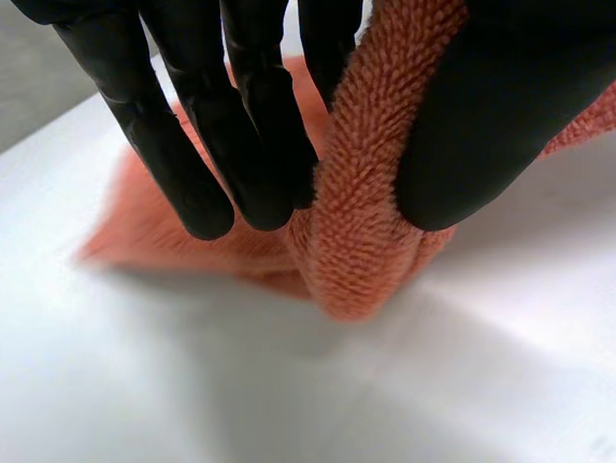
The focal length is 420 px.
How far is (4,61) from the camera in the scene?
0.48 m

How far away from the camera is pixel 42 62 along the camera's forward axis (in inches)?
19.98

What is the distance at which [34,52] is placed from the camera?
0.50m

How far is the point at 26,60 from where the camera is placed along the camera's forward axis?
49.6 centimetres

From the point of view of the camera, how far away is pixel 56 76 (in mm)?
522

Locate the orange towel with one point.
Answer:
(369, 199)

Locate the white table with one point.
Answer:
(454, 404)

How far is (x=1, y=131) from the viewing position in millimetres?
495

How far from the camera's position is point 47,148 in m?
0.44
